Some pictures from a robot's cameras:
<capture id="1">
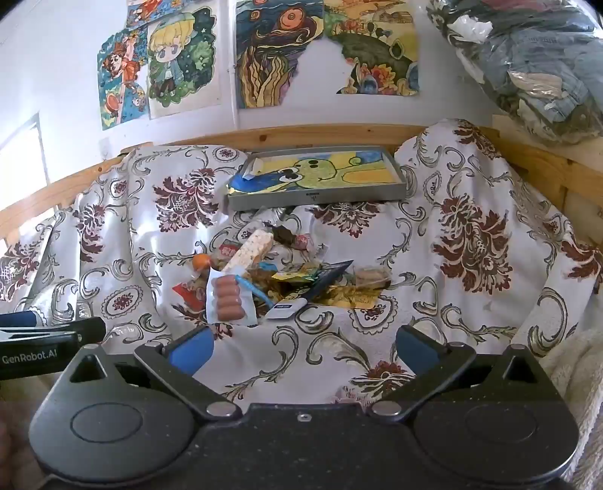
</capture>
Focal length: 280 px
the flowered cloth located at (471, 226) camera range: 0.361 metres
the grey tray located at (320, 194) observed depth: 0.520 metres
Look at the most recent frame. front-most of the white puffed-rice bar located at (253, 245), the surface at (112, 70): the white puffed-rice bar located at (253, 245)
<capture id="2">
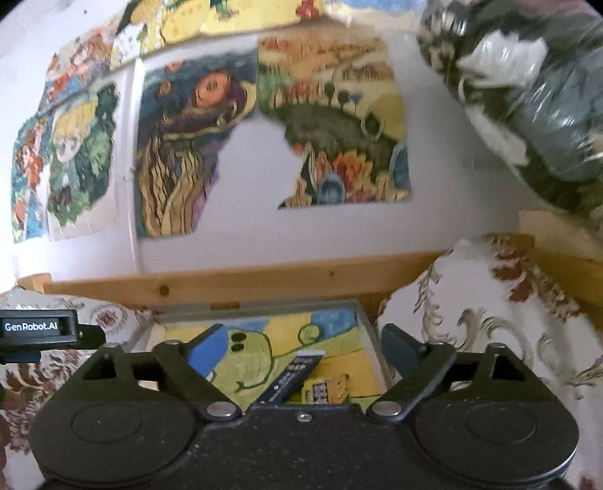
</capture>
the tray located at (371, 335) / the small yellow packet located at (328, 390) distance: 0.099 metres
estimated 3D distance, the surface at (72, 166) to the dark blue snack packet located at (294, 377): 0.664 metres
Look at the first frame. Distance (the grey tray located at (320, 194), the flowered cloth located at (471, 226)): 0.277 metres
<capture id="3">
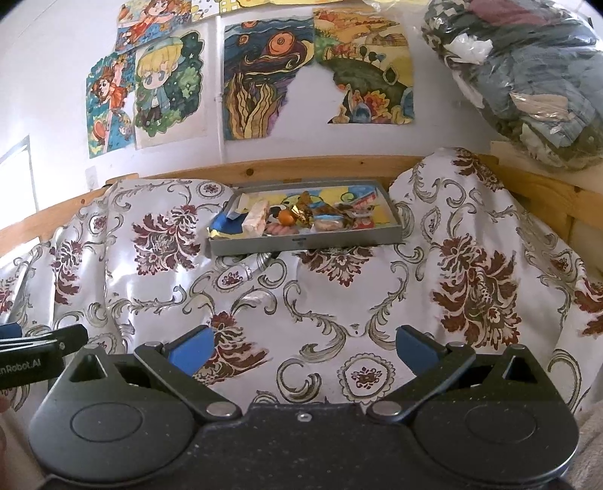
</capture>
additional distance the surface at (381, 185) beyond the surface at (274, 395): 0.419 metres
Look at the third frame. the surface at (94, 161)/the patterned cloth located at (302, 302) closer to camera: the patterned cloth located at (302, 302)
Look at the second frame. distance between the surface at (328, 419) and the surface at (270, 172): 0.467 metres
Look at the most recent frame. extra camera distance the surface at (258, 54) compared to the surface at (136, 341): 0.296 metres
